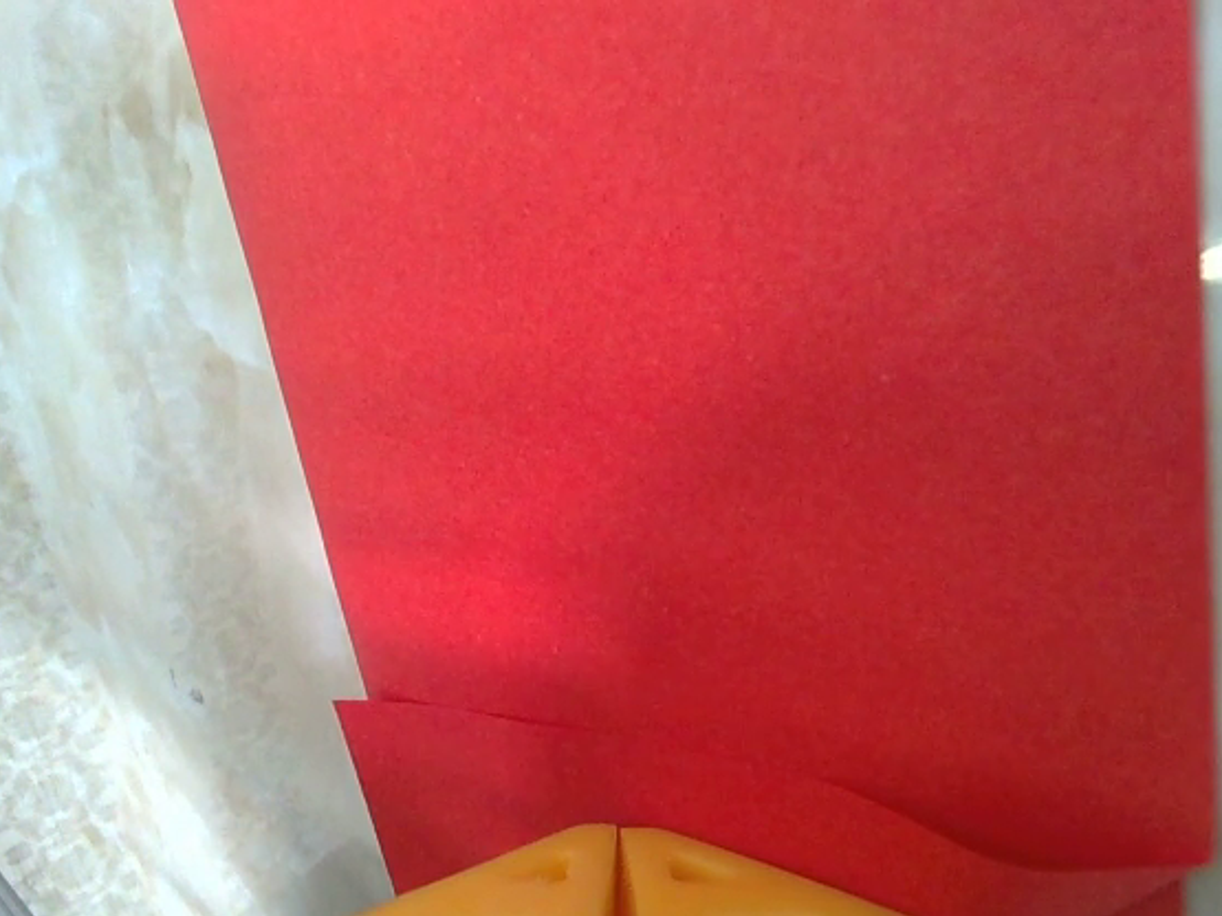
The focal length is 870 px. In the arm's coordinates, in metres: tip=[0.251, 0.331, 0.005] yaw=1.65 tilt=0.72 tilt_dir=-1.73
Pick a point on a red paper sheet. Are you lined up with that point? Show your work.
Red paper sheet: pixel (738, 351)
Where the gripper would land if it went straight down: (629, 864)
Gap right in the image ≈ 0.013 m
Gap up in the image ≈ 0.055 m
Image right, in the arm's axes = (cos(yaw), sin(yaw)) = (cos(1.65), sin(1.65)) = (-0.079, 0.997)
Image up, in the arm's axes = (-sin(yaw), cos(yaw)) = (-0.997, -0.079)
Move = gap right * image right + gap up * image up = 0.013 * (-0.079, 0.997) + 0.055 * (-0.997, -0.079) = (-0.056, 0.009) m
Goal = tip + move = (0.251, 0.331) + (-0.056, 0.009) = (0.195, 0.340) m
Length of the move = sqrt((-0.056)^2 + 0.009^2) = 0.057 m
Lined up (within 0.02 m)? 0.057 >= 0.02, so no
